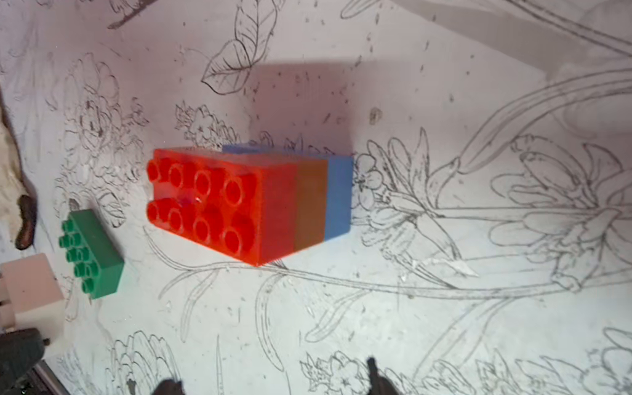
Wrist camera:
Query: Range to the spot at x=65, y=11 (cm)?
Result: 32.5 centimeters.
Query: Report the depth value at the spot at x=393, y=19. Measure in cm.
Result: Its depth is about 16.1 centimeters.
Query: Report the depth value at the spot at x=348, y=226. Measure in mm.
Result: Somewhere near 184 millimeters.
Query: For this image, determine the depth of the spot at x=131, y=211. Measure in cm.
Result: 29.6 centimeters.
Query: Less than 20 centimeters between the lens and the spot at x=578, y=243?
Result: yes
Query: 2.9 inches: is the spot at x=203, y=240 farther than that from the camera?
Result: yes
